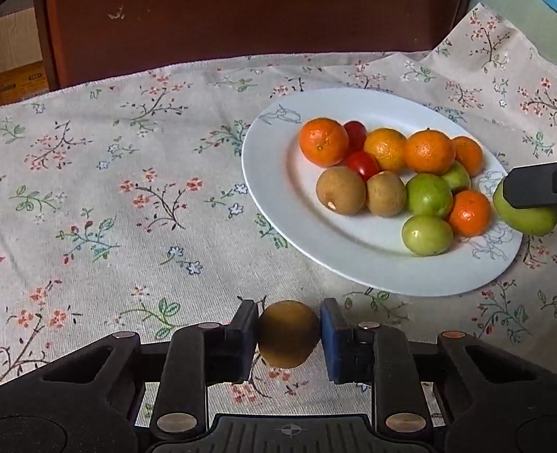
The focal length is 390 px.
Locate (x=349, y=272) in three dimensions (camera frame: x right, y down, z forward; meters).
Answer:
(0.036, 0.023, 0.195)

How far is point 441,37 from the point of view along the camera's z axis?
39.5 centimetres

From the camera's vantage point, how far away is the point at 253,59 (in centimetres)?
34.7

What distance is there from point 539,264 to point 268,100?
0.25m

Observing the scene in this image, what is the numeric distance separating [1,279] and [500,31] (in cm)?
47.6

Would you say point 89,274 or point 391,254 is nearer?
point 89,274

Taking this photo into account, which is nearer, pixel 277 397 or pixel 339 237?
pixel 277 397

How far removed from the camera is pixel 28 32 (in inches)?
13.40

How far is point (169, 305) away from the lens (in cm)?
18.8

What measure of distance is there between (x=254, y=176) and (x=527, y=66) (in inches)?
12.00

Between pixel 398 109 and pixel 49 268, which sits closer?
pixel 49 268

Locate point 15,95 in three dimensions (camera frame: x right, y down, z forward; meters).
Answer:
(-0.341, -0.165, 0.399)

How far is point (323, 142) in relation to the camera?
24.3 centimetres

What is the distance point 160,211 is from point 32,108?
6.94 inches

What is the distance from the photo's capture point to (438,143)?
22.5cm

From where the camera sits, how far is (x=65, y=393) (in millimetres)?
65

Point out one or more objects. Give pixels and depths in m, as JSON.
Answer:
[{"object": "round brown fruit", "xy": [288, 334], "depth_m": 0.137}, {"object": "white oval plate", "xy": [291, 219], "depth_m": 0.216}]

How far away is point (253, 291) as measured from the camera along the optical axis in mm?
197
